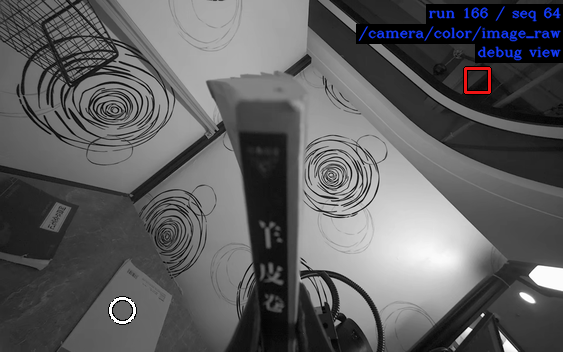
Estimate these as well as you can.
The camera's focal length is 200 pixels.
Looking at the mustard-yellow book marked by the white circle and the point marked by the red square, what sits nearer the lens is the mustard-yellow book marked by the white circle.
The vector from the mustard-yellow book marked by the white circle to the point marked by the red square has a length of 2703mm.
